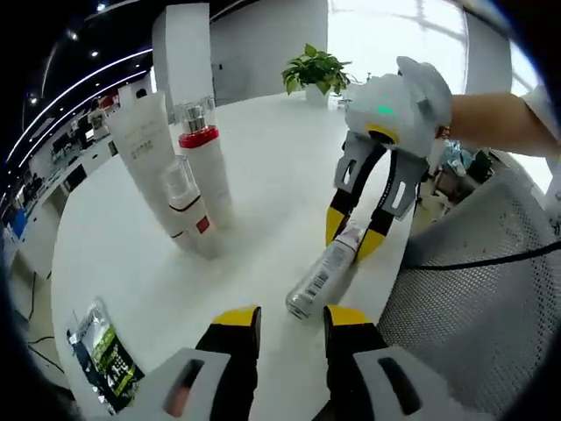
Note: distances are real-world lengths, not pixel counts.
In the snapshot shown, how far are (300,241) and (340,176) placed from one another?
0.297ft

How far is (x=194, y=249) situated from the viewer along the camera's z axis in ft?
0.70

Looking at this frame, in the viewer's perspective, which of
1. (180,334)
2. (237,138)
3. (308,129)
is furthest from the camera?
(308,129)

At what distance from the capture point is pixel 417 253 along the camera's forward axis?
187 mm

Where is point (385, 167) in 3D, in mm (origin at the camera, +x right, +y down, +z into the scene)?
(217, -123, 365)

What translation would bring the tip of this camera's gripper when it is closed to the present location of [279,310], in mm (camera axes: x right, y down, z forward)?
(-7, 35, 40)

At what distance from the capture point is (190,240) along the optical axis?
202 mm

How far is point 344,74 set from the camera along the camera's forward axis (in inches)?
29.33

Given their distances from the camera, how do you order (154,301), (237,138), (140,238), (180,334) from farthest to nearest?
(237,138), (140,238), (154,301), (180,334)

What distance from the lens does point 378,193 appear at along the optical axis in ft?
0.96

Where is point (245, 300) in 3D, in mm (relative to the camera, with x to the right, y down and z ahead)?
(-43, 79, 171)

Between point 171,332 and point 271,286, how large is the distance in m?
0.12

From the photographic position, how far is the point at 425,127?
88 millimetres

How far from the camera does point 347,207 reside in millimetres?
183

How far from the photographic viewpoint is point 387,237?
0.23m

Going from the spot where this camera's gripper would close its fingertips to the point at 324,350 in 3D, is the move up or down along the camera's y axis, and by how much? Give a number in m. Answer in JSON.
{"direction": "down", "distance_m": 0.065}

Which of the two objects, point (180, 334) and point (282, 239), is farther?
point (282, 239)

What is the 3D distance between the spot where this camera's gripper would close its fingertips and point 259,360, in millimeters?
75

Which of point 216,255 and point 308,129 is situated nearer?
point 216,255

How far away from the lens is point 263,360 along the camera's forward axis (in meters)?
0.13

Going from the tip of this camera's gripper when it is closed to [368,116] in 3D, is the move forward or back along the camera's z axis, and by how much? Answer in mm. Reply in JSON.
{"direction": "back", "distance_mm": 24}

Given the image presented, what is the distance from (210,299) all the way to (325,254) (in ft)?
0.42

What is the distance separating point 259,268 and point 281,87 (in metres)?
2.74

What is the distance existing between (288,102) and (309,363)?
115.6 centimetres

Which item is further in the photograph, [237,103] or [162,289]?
[237,103]

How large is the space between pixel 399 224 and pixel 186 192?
0.899ft

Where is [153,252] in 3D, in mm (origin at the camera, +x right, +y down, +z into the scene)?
(-190, 42, 207)
